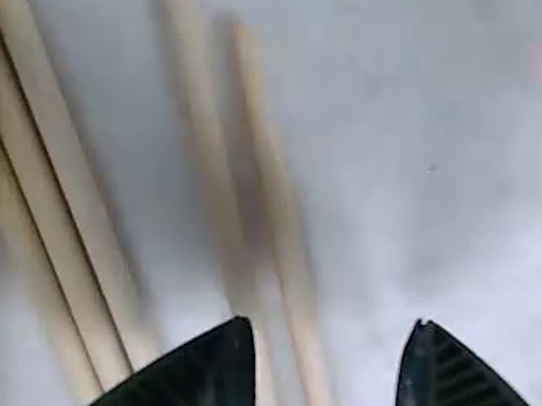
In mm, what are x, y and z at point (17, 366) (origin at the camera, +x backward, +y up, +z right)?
(-136, -31, -49)

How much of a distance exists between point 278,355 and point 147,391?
0.125ft

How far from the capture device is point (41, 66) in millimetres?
122

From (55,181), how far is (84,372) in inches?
1.51

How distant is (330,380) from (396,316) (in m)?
0.019

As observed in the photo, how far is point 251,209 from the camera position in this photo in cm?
13.3

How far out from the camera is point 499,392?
0.103m

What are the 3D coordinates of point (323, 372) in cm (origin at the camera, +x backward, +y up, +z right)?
(-14.0, -3.4, 1.1)

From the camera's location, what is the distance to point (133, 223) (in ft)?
0.429

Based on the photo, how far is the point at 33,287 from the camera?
132mm

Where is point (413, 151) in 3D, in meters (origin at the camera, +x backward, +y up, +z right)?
(-0.134, 0.010, 0.027)

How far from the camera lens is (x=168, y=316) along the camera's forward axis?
13.6 centimetres

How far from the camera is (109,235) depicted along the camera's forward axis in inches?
5.13

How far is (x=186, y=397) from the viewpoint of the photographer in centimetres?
10.6

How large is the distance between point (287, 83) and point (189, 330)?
2.02 inches

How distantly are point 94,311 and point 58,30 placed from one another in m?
0.052

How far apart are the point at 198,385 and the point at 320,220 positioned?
0.042 meters

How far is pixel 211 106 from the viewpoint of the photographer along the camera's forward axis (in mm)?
128
